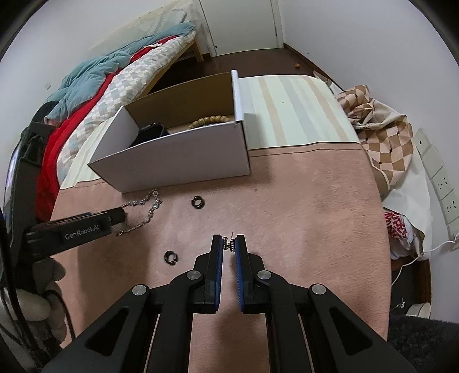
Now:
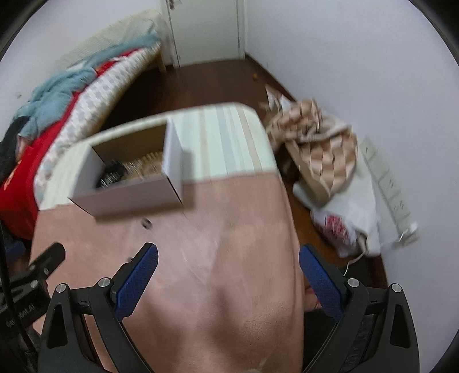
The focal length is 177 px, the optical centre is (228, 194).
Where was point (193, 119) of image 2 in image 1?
[252, 84]
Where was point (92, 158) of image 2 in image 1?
[124, 120]
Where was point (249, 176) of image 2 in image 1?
[336, 147]
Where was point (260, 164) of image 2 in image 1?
[345, 135]
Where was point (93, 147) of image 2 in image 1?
[126, 107]
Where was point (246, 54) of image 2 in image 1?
[284, 44]
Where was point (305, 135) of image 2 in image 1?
[361, 123]
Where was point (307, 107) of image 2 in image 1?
[361, 93]
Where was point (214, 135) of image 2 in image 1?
[282, 100]
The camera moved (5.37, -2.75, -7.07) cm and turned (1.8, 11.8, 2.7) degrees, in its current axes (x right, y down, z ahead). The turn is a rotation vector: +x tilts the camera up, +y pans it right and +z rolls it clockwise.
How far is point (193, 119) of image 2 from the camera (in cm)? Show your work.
Same point in image 1: (252, 84)
Lens distortion: too large to triangulate
Depth ≈ 35.7 cm
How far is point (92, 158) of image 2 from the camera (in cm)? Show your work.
Same point in image 1: (124, 120)
Lens distortion: too large to triangulate
Depth ≈ 25.0 cm
